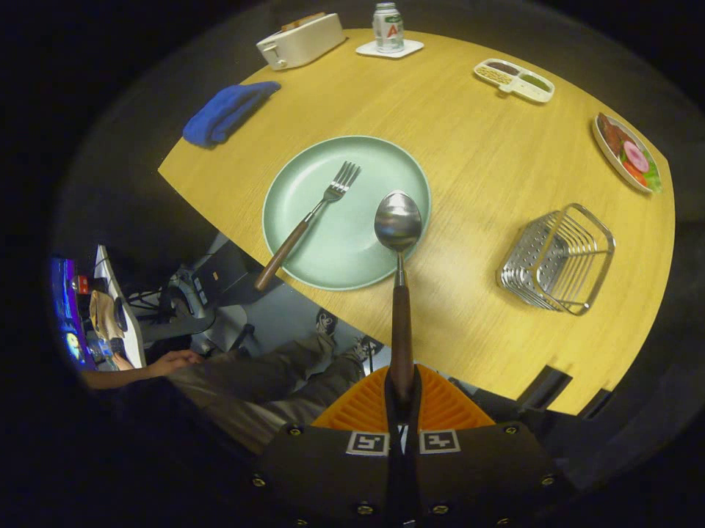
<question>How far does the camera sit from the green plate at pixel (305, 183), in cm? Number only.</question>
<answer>31.7</answer>
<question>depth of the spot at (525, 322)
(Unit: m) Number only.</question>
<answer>0.234</answer>
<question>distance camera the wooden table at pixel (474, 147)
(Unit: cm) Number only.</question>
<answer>27.1</answer>
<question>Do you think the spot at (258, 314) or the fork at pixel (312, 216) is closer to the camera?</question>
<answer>fork at pixel (312, 216)</answer>
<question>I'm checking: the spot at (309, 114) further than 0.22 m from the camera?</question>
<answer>yes</answer>
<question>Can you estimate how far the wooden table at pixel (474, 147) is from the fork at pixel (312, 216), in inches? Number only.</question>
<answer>9.8</answer>
